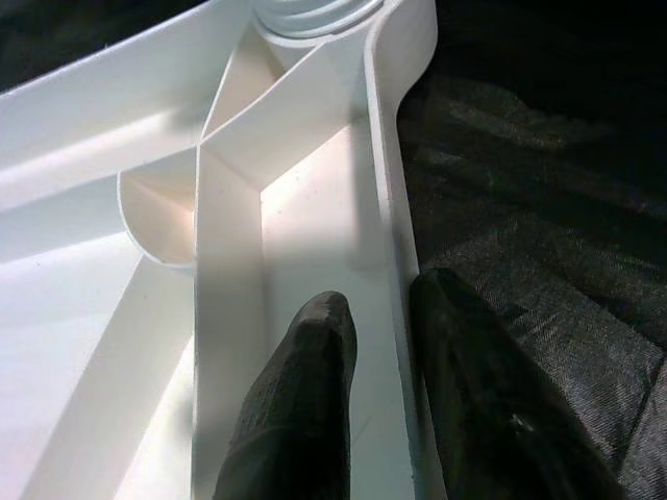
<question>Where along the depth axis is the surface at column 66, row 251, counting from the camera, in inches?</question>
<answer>7.9in</answer>
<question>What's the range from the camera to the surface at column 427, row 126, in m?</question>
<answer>0.139m</answer>
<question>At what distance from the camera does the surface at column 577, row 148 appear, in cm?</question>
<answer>11.5cm</answer>
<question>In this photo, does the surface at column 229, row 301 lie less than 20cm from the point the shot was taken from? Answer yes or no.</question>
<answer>yes</answer>
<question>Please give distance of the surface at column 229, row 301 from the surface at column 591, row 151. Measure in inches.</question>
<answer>4.4in</answer>
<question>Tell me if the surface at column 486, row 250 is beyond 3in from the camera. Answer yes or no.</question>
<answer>yes</answer>
